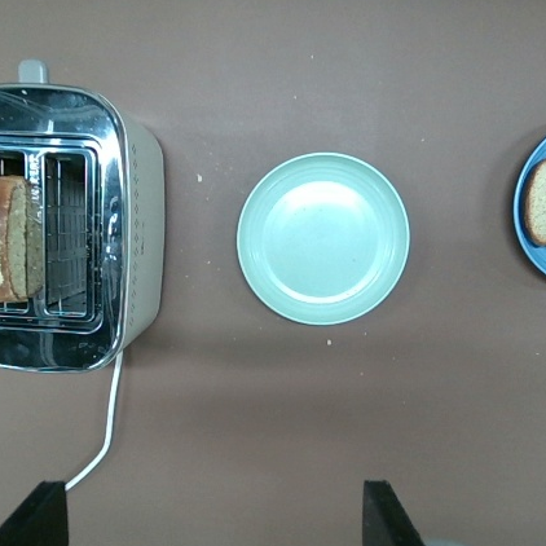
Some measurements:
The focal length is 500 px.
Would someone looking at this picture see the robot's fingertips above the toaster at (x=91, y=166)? No.
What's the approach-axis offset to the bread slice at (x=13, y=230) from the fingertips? About 23.9 cm.
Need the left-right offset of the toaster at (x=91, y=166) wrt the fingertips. Left: 12.2 cm.
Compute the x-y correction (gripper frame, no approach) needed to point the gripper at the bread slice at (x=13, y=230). Left: 17.6 cm / up: 9.8 cm.
